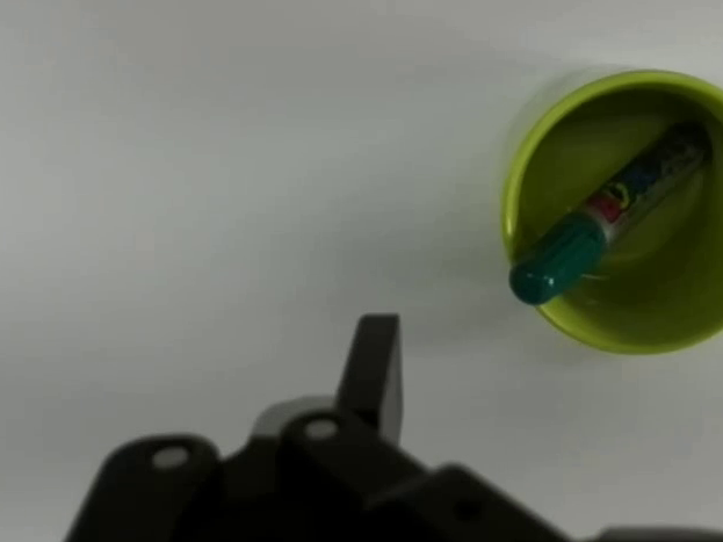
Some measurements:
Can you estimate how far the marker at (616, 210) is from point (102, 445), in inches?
10.1 in.
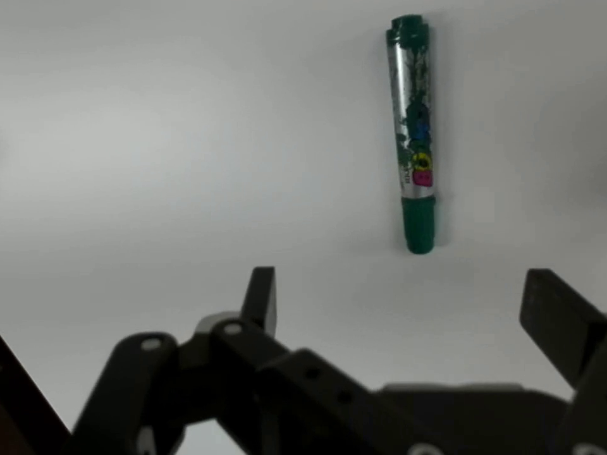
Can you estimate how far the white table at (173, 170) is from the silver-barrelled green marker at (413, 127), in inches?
6.4 in.
